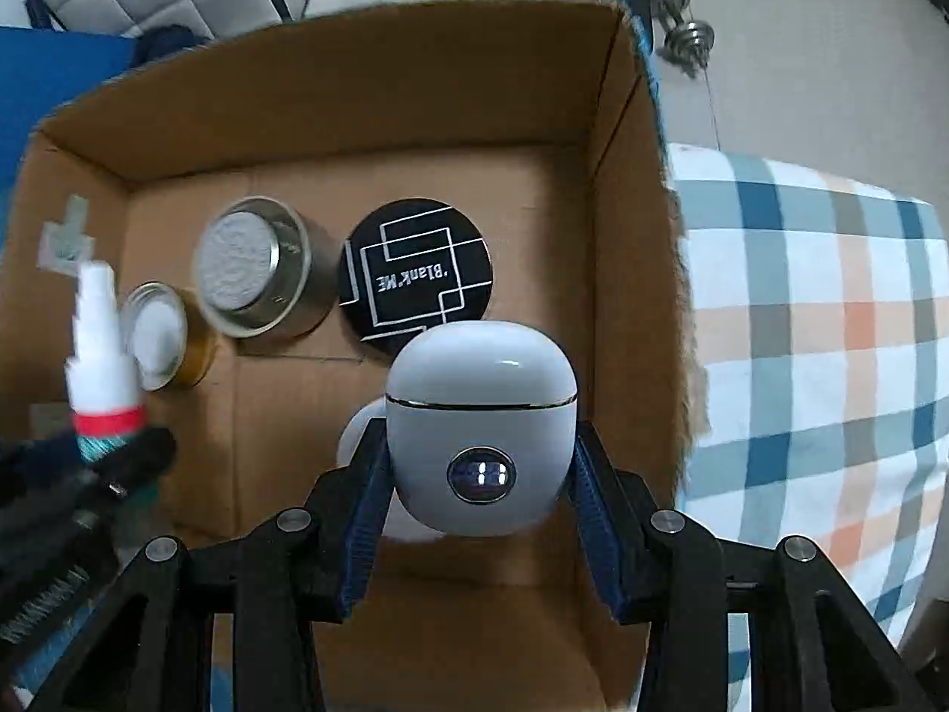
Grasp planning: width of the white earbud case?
1.7 in.
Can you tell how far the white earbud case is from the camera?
3.8 in.
